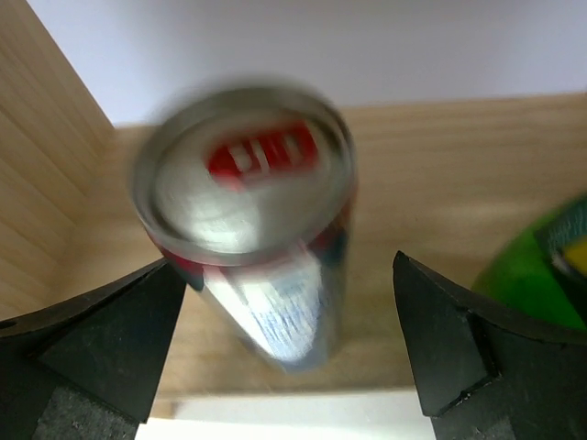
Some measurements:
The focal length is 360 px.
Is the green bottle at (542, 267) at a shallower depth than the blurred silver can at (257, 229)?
no
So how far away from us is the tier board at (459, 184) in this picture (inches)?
9.2 inches
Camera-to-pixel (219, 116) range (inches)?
3.4 inches
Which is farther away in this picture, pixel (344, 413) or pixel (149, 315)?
pixel (344, 413)
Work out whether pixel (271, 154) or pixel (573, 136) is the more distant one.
pixel (573, 136)
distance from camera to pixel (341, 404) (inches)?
14.2 inches
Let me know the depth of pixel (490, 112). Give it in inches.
10.4 inches
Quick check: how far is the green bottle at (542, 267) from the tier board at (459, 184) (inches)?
5.5 inches
